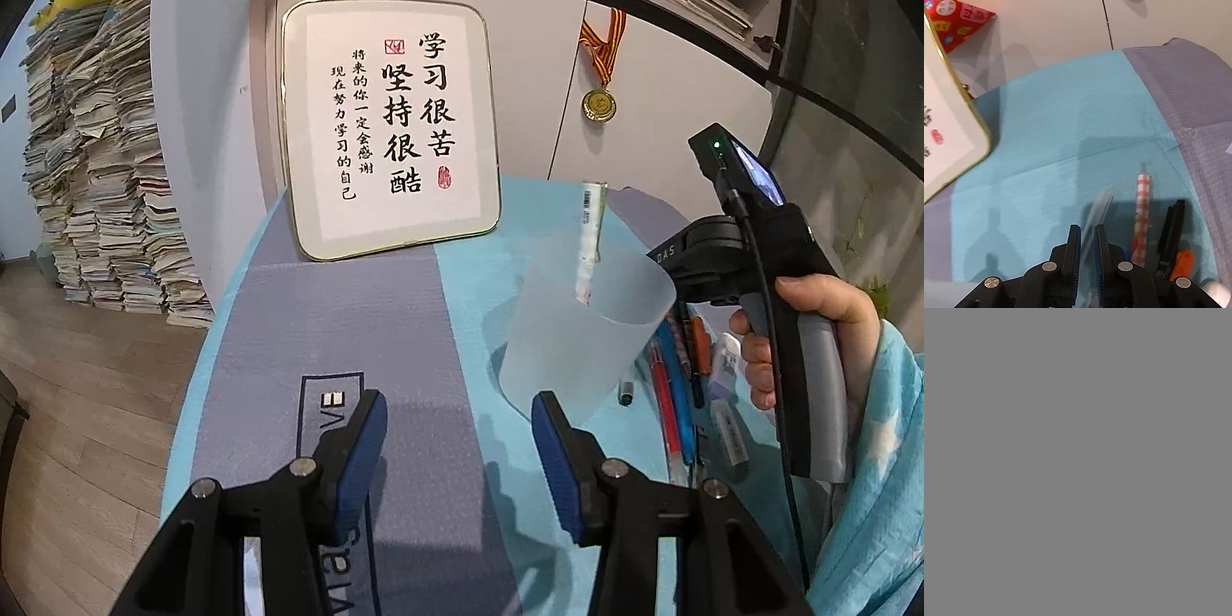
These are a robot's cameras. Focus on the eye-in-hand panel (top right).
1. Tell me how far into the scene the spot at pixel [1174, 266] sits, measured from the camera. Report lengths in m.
Roughly 0.097 m from the viewpoint.
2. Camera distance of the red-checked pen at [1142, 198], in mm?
129 mm.
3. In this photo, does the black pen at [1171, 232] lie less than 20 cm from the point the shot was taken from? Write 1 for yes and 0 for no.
1
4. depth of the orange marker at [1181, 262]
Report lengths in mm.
That's 95 mm.
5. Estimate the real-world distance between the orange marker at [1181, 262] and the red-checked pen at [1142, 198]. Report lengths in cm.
My estimate is 5.5 cm.
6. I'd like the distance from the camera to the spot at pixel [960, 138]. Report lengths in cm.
18.4 cm, roughly.
